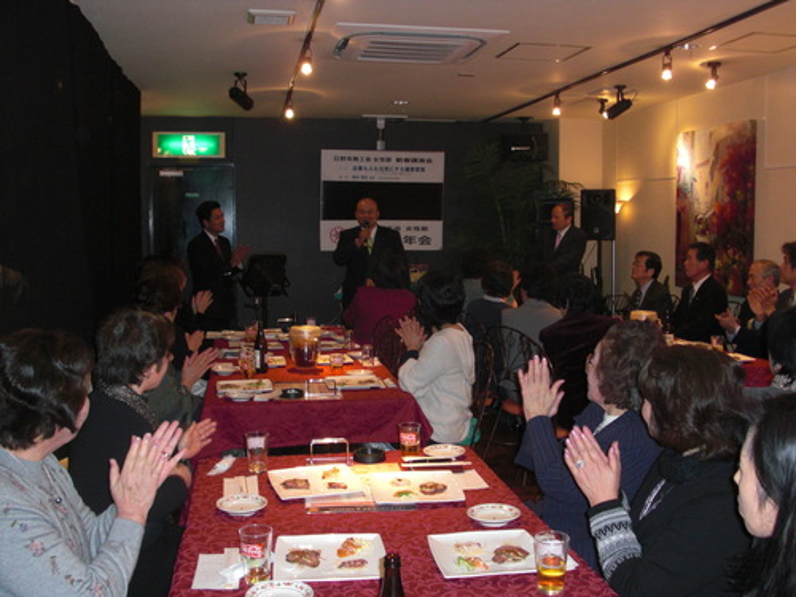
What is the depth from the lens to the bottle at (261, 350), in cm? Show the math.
Opposite edges: (259, 321), (260, 373)
True size across the view ≈ 27.9 cm
Size in the image = √((260 - 259)² + (373 - 321)²) = 52 px
Focal length ≈ 830 px
Distance = focal length · true size / size in the image = 830 · 27.9 / 52 = 445.3 cm
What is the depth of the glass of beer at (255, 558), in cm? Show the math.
Opposite edges: (255, 523), (258, 582)
True size across the view ≈ 13.4 cm
Size in the image = √((258 - 255)² + (582 - 523)²) = 59 px
Distance = focal length · true size / size in the image = 830 · 13.4 / 59 = 188.5 cm
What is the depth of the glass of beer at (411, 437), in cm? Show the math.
Opposite edges: (409, 422), (409, 455)
True size across the view ≈ 11.6 cm
Size in the image = 455 - 422 = 33 px
Distance = focal length · true size / size in the image = 830 · 11.6 / 33 = 291.8 cm
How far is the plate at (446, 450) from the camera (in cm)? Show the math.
Opposite edges: (422, 450), (465, 451)
True size across the view ≈ 15.5 cm
Size in the image = √((465 - 422)² + (451 - 450)²) = 43 px
Distance = focal length · true size / size in the image = 830 · 15.5 / 43 = 299.2 cm
